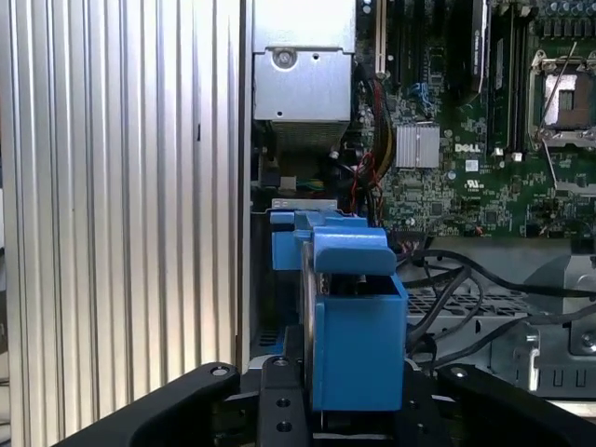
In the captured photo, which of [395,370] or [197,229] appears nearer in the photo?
[395,370]

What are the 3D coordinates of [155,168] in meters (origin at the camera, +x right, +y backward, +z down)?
(-0.155, -0.401, -0.066)

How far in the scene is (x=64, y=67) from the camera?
396 millimetres

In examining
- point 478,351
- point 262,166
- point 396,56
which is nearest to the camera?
point 262,166

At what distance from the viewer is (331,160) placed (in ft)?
1.107

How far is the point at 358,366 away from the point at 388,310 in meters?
0.016

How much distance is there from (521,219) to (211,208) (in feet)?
1.093

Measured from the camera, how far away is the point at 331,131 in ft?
0.878

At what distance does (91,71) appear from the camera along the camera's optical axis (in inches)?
15.59

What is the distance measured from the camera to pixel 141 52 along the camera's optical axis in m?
0.396

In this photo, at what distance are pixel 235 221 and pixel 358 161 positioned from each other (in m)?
0.147

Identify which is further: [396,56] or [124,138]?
[124,138]

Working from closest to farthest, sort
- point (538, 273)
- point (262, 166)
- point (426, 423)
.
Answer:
point (426, 423) < point (262, 166) < point (538, 273)

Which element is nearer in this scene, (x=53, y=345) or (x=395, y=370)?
(x=395, y=370)

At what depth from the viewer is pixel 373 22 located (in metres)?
0.370

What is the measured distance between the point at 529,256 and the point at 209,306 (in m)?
0.356

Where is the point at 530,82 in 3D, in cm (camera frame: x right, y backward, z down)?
(24.3, -38.0, -15.2)

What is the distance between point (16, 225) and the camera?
1.321 feet

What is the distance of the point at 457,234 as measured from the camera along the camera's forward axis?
0.389 meters

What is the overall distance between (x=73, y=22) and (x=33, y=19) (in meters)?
0.042

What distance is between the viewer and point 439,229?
38.9 cm

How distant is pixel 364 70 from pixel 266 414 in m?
0.301

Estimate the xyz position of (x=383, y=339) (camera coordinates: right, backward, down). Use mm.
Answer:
(21, -89, 27)
